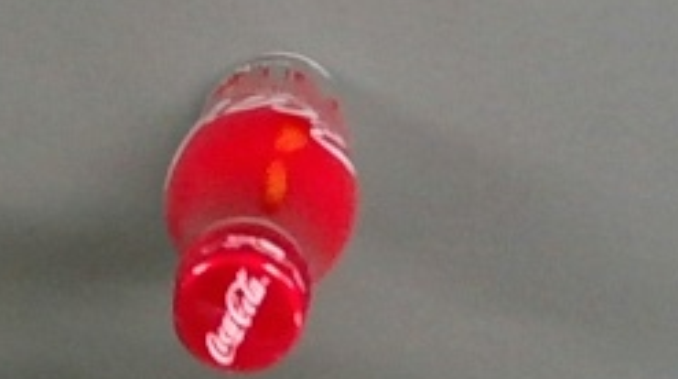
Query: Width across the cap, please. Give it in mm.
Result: 27mm.
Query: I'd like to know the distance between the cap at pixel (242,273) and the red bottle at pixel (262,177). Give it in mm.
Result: 43mm.
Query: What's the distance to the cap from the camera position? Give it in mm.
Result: 208mm.
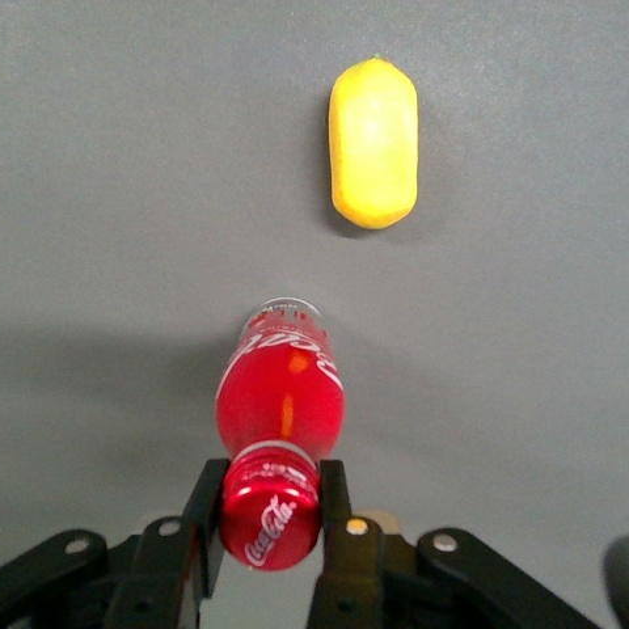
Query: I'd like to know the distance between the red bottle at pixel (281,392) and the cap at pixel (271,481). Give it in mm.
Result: 49mm.
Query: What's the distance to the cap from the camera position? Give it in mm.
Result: 126mm.
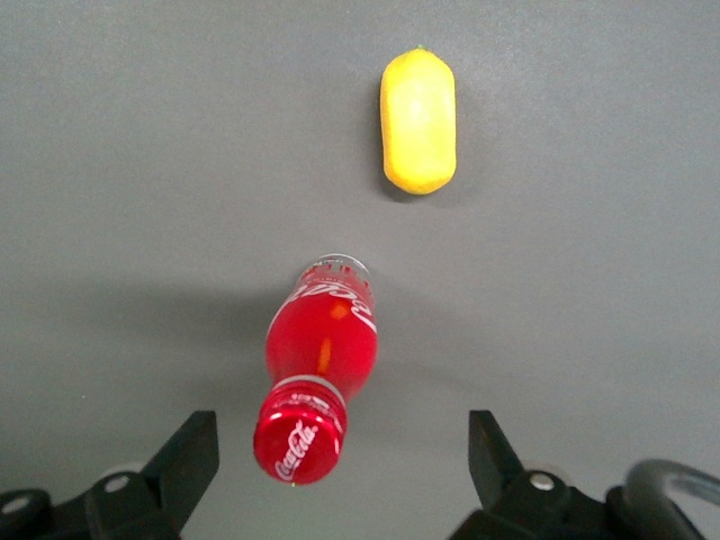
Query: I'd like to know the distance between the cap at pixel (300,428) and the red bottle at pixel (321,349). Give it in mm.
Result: 42mm.
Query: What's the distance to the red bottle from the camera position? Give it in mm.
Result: 163mm.
